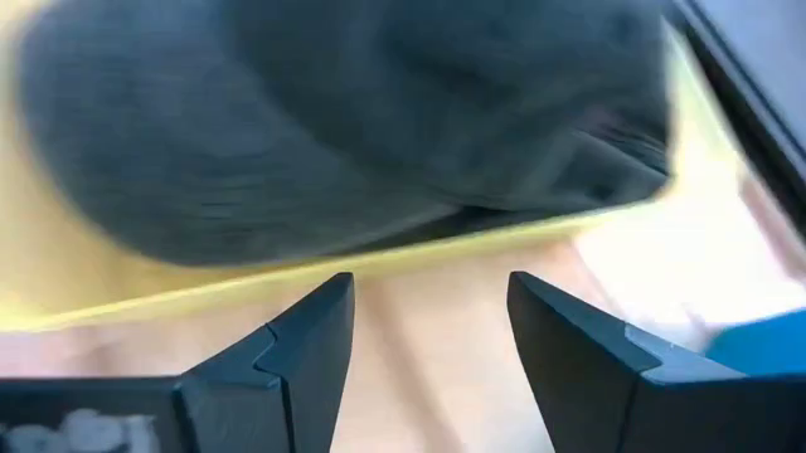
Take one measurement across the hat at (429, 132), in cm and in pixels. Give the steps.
Actual size ≈ 22.1 cm
Edges: (32, 132), (665, 132)
Apparent size = 665 - 32 = 633 px
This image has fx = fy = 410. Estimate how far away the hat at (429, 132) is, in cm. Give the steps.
Depth = focal length · actual size / apparent size = 410 · 22.1 / 633 = 14.3 cm
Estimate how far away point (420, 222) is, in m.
0.157
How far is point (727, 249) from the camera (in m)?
0.219
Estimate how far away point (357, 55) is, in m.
0.122
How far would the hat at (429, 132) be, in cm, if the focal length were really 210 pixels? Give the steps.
Depth = focal length · actual size / apparent size = 210 · 22.1 / 633 = 7.3 cm
